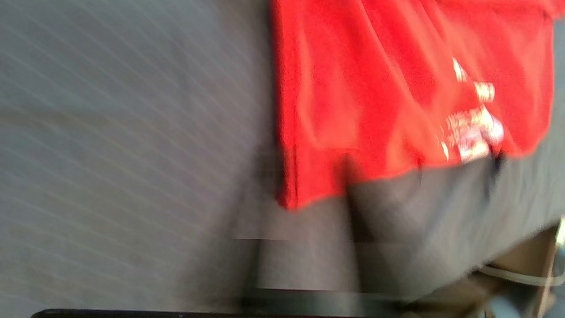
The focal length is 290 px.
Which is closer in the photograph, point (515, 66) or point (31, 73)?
point (31, 73)

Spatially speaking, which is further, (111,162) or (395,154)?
(395,154)

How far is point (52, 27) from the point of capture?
0.10 meters

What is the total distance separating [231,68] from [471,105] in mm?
194

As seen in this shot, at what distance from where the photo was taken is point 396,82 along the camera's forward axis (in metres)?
0.17

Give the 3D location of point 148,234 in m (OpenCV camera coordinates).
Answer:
(-0.060, 0.032, 0.128)

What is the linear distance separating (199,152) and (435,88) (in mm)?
155

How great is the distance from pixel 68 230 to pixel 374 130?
157 millimetres

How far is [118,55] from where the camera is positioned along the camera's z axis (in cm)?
11.0

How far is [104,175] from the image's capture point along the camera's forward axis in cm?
11.4

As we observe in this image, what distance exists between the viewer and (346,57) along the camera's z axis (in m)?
0.15

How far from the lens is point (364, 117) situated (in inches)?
6.65

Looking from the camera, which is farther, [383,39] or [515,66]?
[515,66]

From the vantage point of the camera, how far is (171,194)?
5.18 inches

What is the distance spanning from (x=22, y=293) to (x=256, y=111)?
12.0 centimetres

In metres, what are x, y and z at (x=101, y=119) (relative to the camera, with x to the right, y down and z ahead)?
(-0.070, -0.017, 0.110)

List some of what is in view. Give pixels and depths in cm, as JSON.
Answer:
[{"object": "sheet", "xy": [133, 133], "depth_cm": 11.8}]

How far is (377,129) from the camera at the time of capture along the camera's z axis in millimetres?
171
